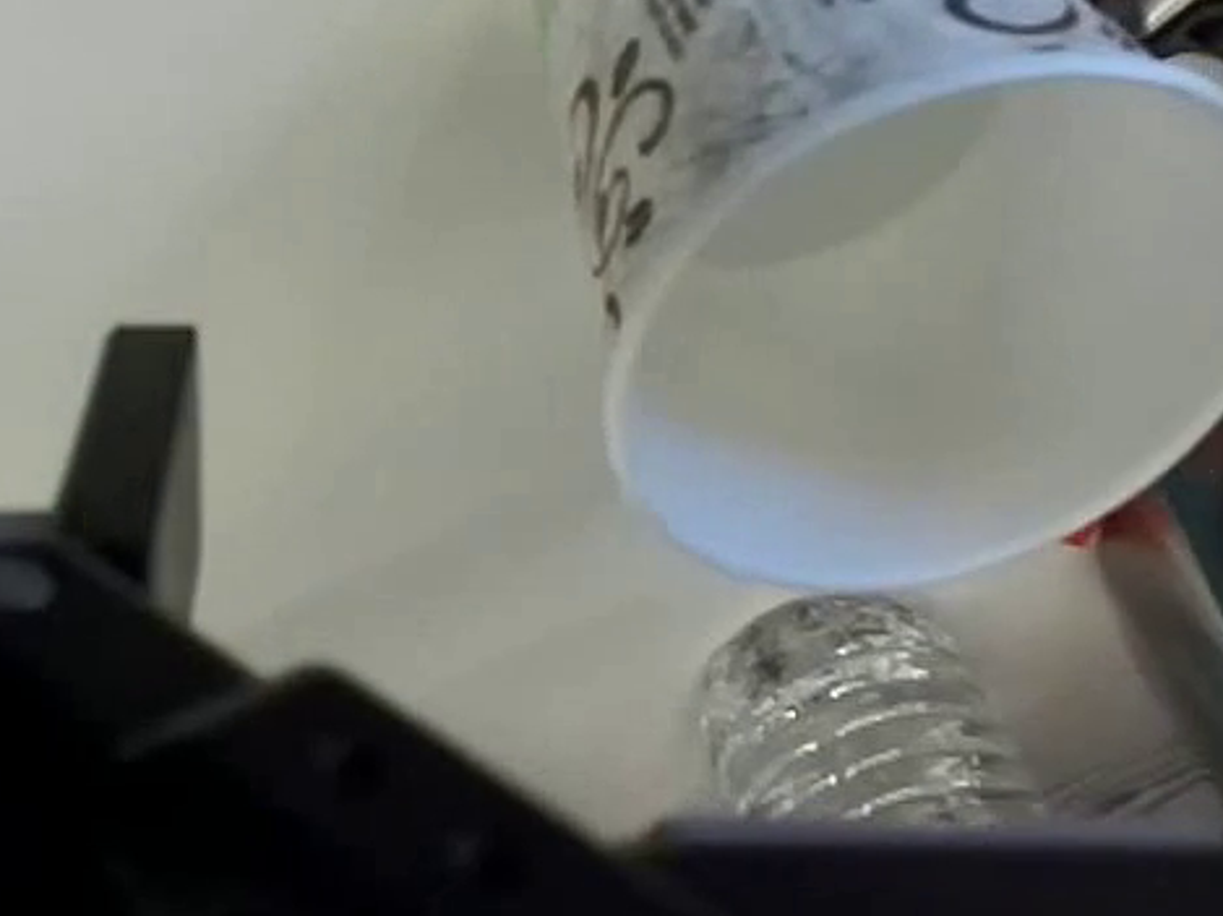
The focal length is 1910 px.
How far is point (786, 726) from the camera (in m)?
0.425
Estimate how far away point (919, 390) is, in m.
0.282
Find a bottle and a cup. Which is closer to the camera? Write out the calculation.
Bottle: pixel (848, 724), depth ≈ 41.9 cm
Cup: pixel (942, 241), depth ≈ 29.1 cm
Comparison: 29.1 < 41.9
Closer to the camera: cup
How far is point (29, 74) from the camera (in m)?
0.329
